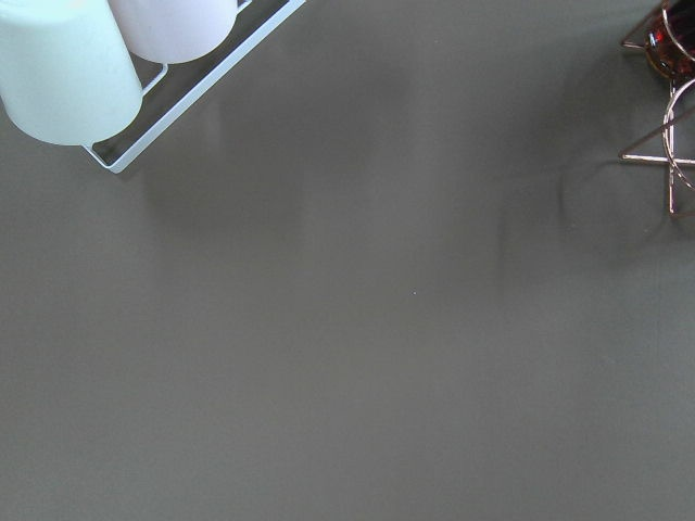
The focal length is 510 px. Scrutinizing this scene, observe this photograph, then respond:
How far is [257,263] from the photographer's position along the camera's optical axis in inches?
14.71

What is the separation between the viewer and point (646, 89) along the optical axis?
0.388 m

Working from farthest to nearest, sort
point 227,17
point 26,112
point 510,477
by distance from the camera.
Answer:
point 510,477
point 227,17
point 26,112

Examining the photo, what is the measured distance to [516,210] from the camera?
0.378 meters

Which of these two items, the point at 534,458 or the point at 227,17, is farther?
the point at 534,458

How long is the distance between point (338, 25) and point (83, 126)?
20.8 centimetres

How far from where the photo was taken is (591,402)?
0.366m

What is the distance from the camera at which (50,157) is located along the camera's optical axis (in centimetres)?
37.9

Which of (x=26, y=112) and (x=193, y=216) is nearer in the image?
(x=26, y=112)

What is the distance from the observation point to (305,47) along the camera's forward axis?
38.9 centimetres

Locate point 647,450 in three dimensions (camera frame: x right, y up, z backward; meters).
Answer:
(0.216, -0.135, -0.363)

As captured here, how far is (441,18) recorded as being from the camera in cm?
39.2

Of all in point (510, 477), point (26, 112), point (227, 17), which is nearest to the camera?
point (26, 112)

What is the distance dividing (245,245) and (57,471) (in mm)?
209

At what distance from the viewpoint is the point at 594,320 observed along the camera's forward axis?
371 millimetres

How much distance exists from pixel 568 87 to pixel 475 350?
0.701ft

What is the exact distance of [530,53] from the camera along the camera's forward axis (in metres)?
0.390

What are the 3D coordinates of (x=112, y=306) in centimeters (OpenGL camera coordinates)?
(-17.2, -3.2, -37.0)

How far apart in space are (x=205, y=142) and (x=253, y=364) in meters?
0.170

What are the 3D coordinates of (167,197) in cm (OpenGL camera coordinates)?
(-13.5, 5.0, -37.7)

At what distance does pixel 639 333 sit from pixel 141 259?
1.214ft

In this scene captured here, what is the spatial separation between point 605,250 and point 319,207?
21.5cm

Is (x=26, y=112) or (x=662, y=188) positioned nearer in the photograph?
(x=26, y=112)
